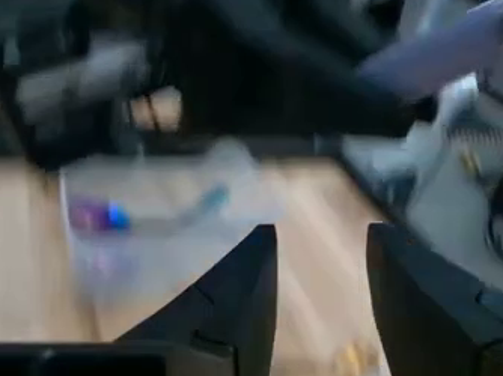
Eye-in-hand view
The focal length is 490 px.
[request] If I wanted my jaws lined up with the lilac handle at (422, 63), how far would I slide sideways?
[reply] 28 millimetres to the right
[request] What's the remaining forward stroke to the lilac handle at (422, 63)?
[reply] ~41 millimetres
